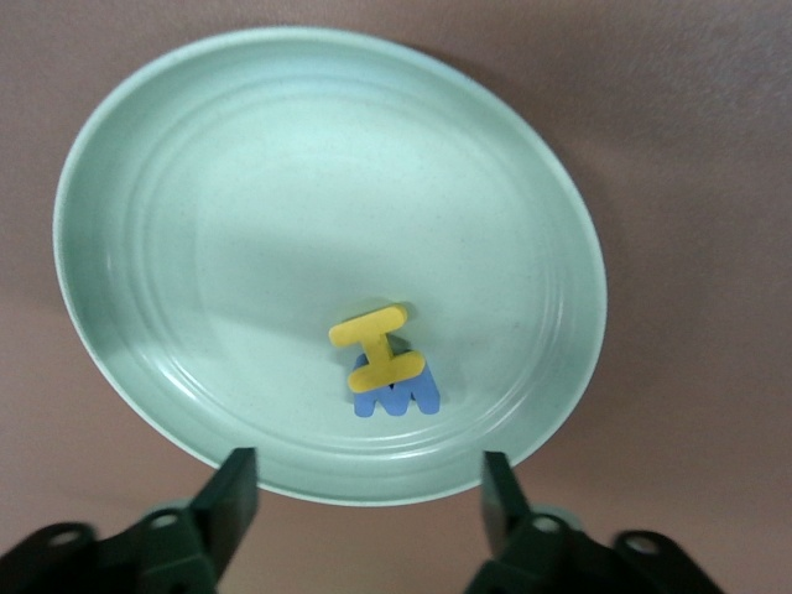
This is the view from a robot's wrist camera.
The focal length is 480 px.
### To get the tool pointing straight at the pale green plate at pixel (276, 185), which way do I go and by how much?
left: 3.4 centimetres, up: 10.4 centimetres

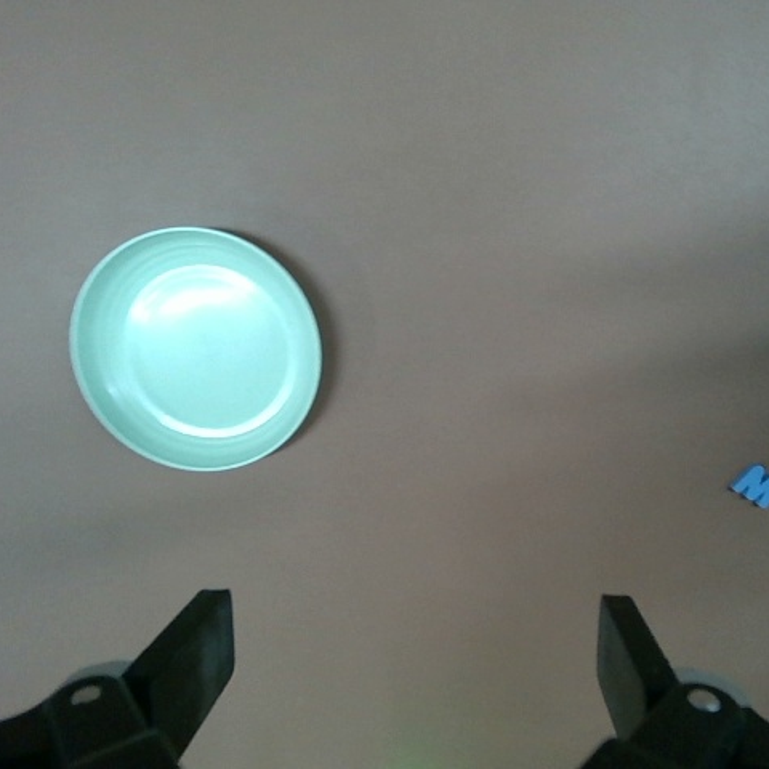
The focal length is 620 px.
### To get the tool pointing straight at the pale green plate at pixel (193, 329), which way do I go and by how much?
left: 21.0 centimetres, up: 8.3 centimetres

